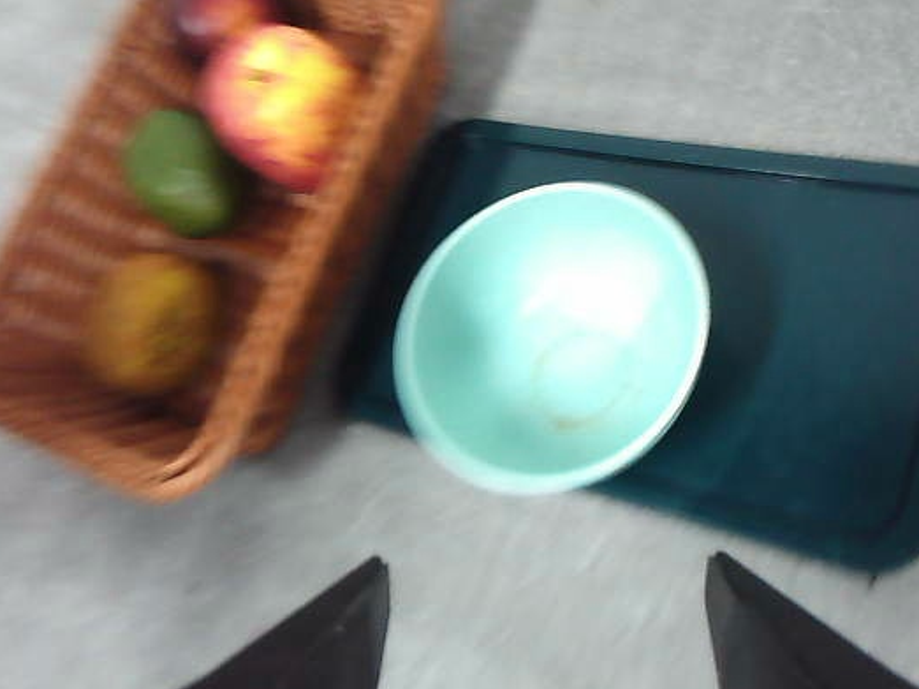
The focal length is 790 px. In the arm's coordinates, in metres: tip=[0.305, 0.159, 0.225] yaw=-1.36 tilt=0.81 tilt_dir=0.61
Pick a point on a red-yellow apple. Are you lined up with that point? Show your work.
Red-yellow apple: pixel (275, 99)
Where the gripper would land if it went straight down: (740, 650)
Gap right in the picture ≈ -0.173 m
Gap up in the picture ≈ 0.229 m
Picture right, in the arm's axes = (cos(yaw), sin(yaw)) = (cos(-1.36), sin(-1.36)) = (0.209, -0.978)
Picture up, in the arm's axes = (-sin(yaw), cos(yaw)) = (0.978, 0.209)
Move = gap right × picture right + gap up × picture up = -0.173 × (0.209, -0.978) + 0.229 × (0.978, 0.209) = (0.188, 0.217) m
New position = tip + move = (0.305, 0.159) + (0.188, 0.217) = (0.493, 0.376) m
Distance to move = √(0.188² + 0.217²) = 0.287 m
Lined up (within 0.02 m)? 0.287 ≥ 0.02, so no
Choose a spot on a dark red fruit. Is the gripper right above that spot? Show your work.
Dark red fruit: pixel (222, 4)
Where the gripper would land if it went straight down: (740, 650)
Gap right in the picture ≈ -0.220 m
Gap up in the picture ≈ 0.305 m
Picture right, in the arm's axes = (cos(yaw), sin(yaw)) = (cos(-1.36), sin(-1.36)) = (0.209, -0.978)
Picture up, in the arm's axes = (-sin(yaw), cos(yaw)) = (0.978, 0.209)
Move = gap right × picture right + gap up × picture up = -0.220 × (0.209, -0.978) + 0.305 × (0.978, 0.209) = (0.252, 0.279) m
New position = tip + move = (0.305, 0.159) + (0.252, 0.279) = (0.557, 0.438) m
Distance to move = √(0.252² + 0.279²) = 0.376 m
Lined up (within 0.02 m)? 0.376 ≥ 0.02, so no
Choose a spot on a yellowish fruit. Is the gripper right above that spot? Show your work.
Yellowish fruit: pixel (152, 323)
Where the gripper would land if it went straight down: (740, 650)
Gap right in the picture ≈ -0.245 m
Gap up in the picture ≈ 0.140 m
Picture right, in the arm's axes = (cos(yaw), sin(yaw)) = (cos(-1.36), sin(-1.36)) = (0.209, -0.978)
Picture up, in the arm's axes = (-sin(yaw), cos(yaw)) = (0.978, 0.209)
Move = gap right × picture right + gap up × picture up = -0.245 × (0.209, -0.978) + 0.140 × (0.978, 0.209) = (0.086, 0.269) m
New position = tip + move = (0.305, 0.159) + (0.086, 0.269) = (0.391, 0.428) m
Distance to move = √(0.086² + 0.269²) = 0.282 m
Lined up (within 0.02 m)? 0.282 ≥ 0.02, so no
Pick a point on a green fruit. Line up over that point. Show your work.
Green fruit: pixel (182, 171)
Where the gripper would land if it went straight down: (740, 650)
Gap right in the picture ≈ -0.234 m
Gap up in the picture ≈ 0.214 m
Picture right, in the arm's axes = (cos(yaw), sin(yaw)) = (cos(-1.36), sin(-1.36)) = (0.209, -0.978)
Picture up, in the arm's axes = (-sin(yaw), cos(yaw)) = (0.978, 0.209)
Move = gap right × picture right + gap up × picture up = -0.234 × (0.209, -0.978) + 0.214 × (0.978, 0.209) = (0.160, 0.274) m
New position = tip + move = (0.305, 0.159) + (0.160, 0.274) = (0.465, 0.433) m
Distance to move = √(0.160² + 0.274²) = 0.317 m
Lined up before the move (within 0.02 m)? 0.317 ≥ 0.02, so no
